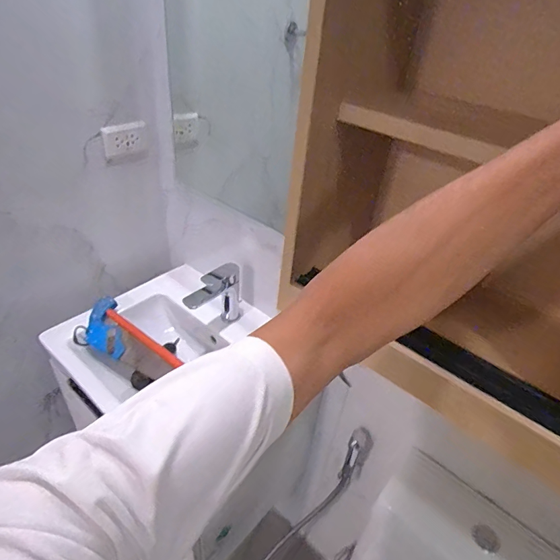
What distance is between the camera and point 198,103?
1116 millimetres

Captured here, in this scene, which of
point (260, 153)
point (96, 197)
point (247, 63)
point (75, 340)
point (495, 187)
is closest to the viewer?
point (495, 187)

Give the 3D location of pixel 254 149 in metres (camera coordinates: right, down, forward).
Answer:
(-0.087, -0.450, 1.389)

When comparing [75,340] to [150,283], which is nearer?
[75,340]

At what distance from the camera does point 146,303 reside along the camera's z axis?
42.81 inches

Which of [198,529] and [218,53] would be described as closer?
[198,529]

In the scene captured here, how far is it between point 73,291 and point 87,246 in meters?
0.143

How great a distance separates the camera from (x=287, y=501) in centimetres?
116.3

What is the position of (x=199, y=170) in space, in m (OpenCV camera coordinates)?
(-0.240, -0.326, 1.199)

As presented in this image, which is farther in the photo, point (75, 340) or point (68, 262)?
point (68, 262)

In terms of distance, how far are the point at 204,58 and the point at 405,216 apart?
107.1 centimetres

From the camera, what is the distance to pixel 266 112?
4.597ft

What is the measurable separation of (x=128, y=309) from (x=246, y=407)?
911 millimetres

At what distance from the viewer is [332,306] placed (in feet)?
0.877

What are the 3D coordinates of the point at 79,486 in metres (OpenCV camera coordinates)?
(-0.096, 0.099, 0.192)

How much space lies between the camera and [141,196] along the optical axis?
115.2 cm

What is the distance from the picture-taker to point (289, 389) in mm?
244

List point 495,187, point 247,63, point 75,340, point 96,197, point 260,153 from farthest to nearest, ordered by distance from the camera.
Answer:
point 260,153 > point 247,63 > point 96,197 > point 75,340 > point 495,187

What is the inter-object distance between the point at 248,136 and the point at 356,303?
1.204 metres

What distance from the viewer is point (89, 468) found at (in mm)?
201

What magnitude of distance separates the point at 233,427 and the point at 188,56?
1066mm

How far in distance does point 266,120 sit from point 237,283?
2.354 ft

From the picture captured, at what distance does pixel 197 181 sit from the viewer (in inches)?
47.61
